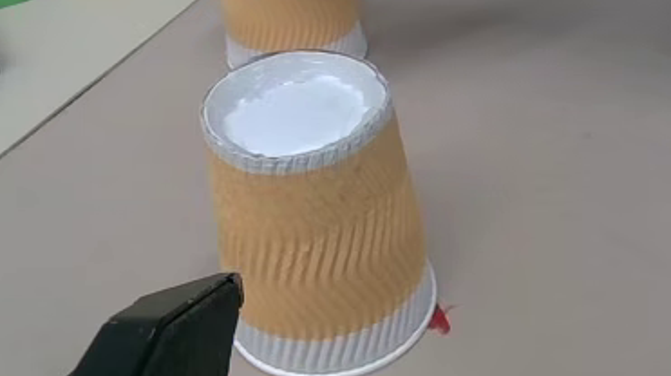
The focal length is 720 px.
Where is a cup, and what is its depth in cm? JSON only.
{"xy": [321, 225], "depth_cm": 19.0}
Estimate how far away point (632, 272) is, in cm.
25.1
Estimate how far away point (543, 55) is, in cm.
34.9
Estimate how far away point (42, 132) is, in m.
0.33
